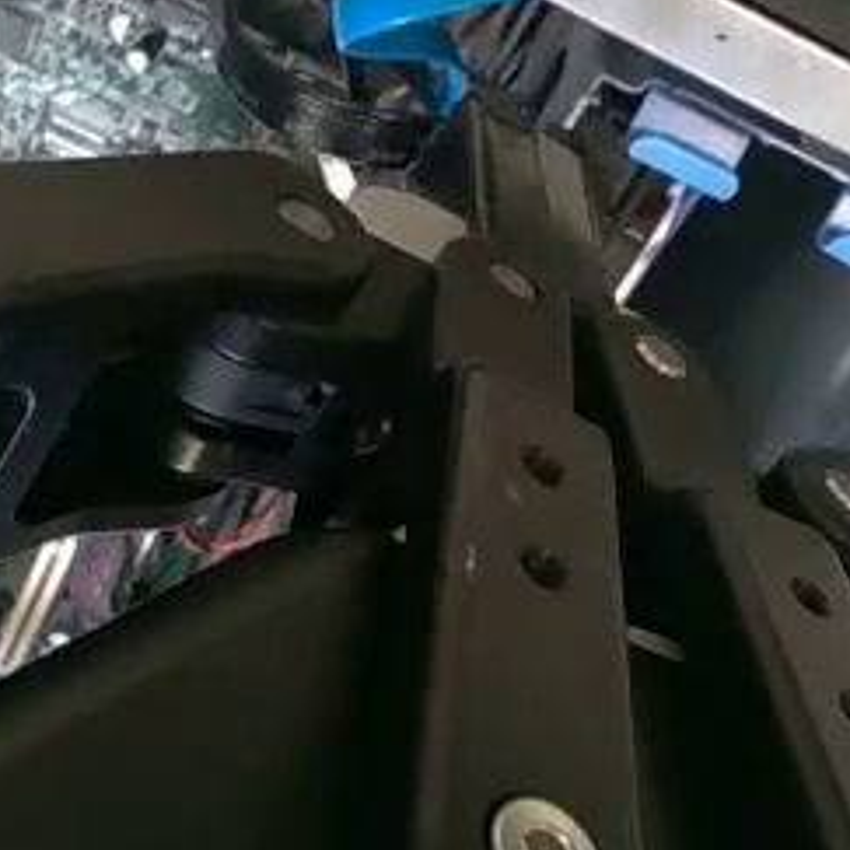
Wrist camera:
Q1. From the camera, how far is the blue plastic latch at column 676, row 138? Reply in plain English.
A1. Relative to the camera, the blue plastic latch at column 676, row 138 sits at a depth of 18.8 cm.

